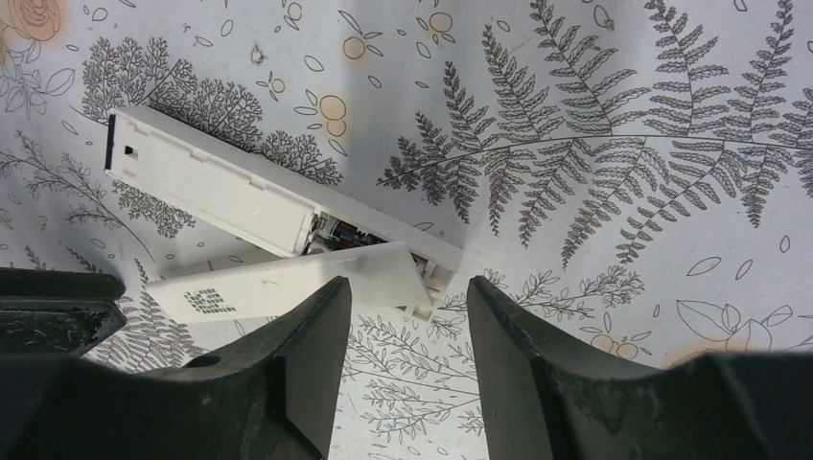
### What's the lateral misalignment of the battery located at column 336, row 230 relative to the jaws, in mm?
left 28

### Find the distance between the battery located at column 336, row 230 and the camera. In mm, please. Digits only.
160

